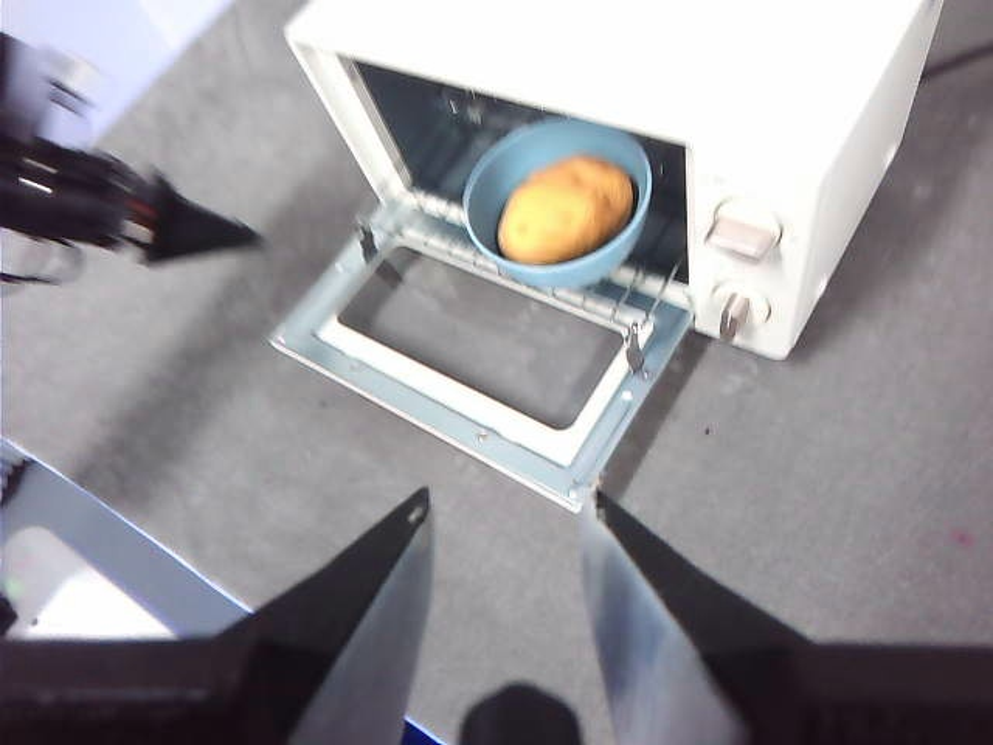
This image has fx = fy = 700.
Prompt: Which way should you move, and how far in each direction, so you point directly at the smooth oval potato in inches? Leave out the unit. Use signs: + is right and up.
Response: [+1.5, +0.3]

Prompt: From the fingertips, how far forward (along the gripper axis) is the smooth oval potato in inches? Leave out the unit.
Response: 12.8

